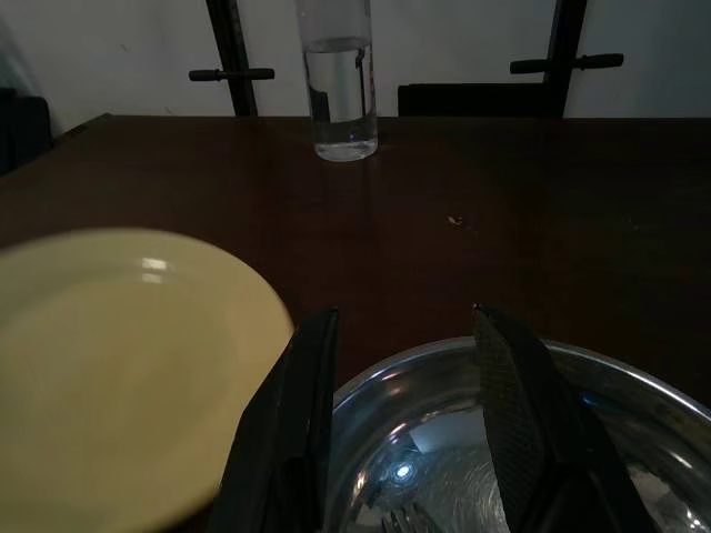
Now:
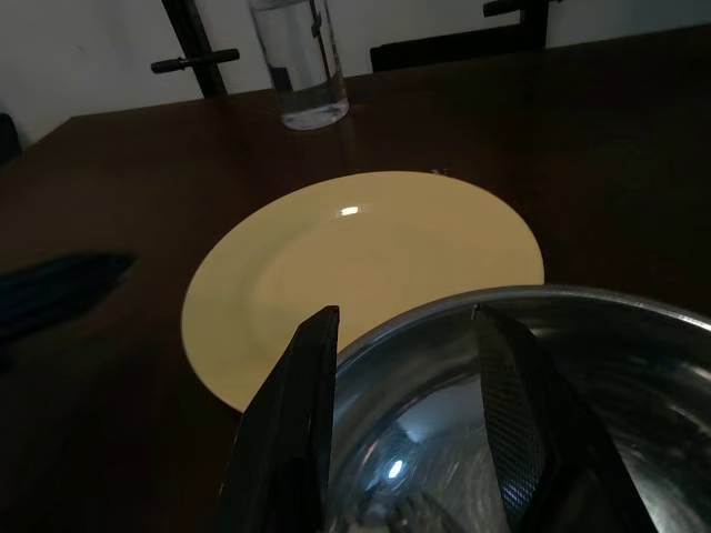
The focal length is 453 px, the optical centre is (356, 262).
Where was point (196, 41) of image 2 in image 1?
[235, 55]
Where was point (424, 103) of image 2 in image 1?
[447, 153]
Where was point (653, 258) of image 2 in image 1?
[636, 328]
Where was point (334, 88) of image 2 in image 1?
[367, 125]
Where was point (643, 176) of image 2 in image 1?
[637, 252]
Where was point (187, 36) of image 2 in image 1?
[228, 50]
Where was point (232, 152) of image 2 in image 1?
[264, 173]
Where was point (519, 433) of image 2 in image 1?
on the gripper
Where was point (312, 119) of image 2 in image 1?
[342, 153]
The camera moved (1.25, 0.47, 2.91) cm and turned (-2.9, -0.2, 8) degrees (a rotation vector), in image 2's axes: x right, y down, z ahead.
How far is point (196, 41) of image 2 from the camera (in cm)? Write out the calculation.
Same point in image 1: (235, 55)
Lens distortion: small
Corrected for the turn = (235, 55) rotated by (2.9, 0.2, -8) degrees = (204, 46)
Parallax in x = 204 − 196 = 8 px, too small to triangulate
Depth by eye ≈ 115.8 cm
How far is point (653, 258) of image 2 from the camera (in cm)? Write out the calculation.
Same point in image 1: (636, 328)
Lens distortion: small
Corrected for the turn = (636, 328) rotated by (2.9, 0.2, -8) degrees = (642, 265)
Parallax in x = 642 − 653 = -11 px
Pixels from centre = 642 − 356 = 286 px
Depth = (focal length × move right − pixels from centre × move ahead) ÷ parallax = (453 × 1.25 − 286 × 2.91) ÷ (-11) = (566.25 − 832.26) ÷ (-11) = -266.01 ÷ (-11) = 24.2 cm
